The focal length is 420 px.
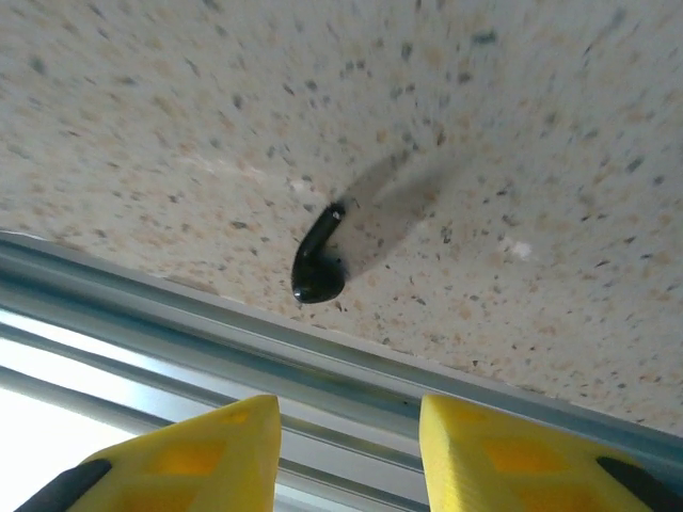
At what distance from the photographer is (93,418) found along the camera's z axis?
0.20m

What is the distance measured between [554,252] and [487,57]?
0.06 metres

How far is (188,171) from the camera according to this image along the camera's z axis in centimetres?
12.7

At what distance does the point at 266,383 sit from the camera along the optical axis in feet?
0.55

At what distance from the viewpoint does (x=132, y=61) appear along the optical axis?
11.4cm

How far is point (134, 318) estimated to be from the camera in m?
0.17

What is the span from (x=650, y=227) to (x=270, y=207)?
10.4 centimetres

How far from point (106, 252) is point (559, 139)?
0.15 meters

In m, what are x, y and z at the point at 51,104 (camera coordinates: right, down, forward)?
(-0.089, -0.048, 0.126)

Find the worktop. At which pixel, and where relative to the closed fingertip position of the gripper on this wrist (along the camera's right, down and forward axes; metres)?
(512, 128), offset (0.041, -0.067, 0.010)

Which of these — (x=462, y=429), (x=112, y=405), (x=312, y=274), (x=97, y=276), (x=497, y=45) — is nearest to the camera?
(x=462, y=429)

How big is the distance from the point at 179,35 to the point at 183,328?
0.344 ft

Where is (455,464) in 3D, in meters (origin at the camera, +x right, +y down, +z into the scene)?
(0.018, 0.032, 0.065)

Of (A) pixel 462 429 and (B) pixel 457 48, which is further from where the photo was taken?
(B) pixel 457 48

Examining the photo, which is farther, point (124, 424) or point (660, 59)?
point (124, 424)

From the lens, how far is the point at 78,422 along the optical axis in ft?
0.68

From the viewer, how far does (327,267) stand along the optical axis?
0.13 m

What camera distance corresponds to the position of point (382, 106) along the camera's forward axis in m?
0.11
